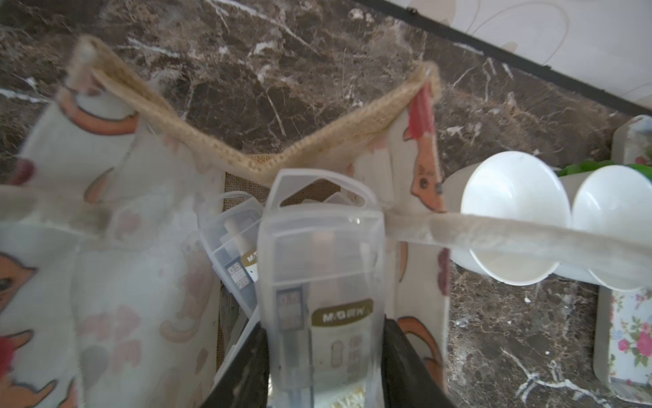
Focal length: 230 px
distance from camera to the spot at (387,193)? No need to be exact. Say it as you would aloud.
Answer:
four inches
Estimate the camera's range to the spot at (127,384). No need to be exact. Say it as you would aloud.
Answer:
four inches
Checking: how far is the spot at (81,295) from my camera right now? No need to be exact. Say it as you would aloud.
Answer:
four inches
